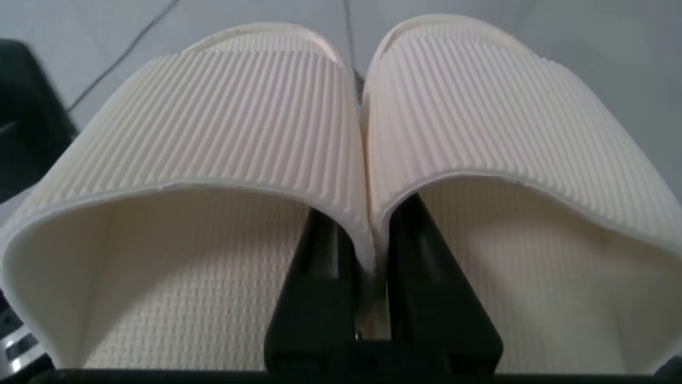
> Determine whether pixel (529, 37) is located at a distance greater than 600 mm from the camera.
no
